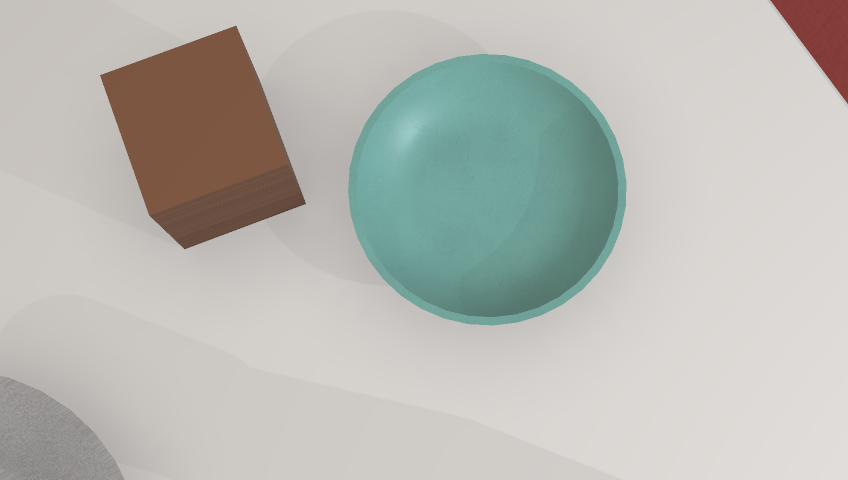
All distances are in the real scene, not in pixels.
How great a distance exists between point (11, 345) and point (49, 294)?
0.02m

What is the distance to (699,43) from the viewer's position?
508mm

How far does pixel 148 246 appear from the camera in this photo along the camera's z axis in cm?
49.5

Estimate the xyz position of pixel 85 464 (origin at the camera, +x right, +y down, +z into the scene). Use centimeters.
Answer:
(-12.0, 8.0, 46.4)

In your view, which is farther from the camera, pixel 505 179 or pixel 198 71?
pixel 505 179

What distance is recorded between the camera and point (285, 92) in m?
0.51

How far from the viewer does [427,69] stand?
48.7 centimetres

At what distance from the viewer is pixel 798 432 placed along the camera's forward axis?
1.574 ft

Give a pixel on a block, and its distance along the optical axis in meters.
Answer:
(202, 139), 0.438 meters

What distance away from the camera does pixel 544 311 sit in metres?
0.47

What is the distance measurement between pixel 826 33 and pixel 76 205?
2.987ft

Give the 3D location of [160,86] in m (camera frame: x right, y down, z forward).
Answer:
(-0.089, -0.052, 0.441)

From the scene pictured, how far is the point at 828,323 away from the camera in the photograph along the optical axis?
1.598 feet

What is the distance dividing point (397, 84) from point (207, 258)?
0.10 meters

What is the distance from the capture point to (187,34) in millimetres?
510

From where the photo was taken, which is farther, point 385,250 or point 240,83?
point 385,250

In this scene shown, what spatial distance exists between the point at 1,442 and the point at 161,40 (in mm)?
163
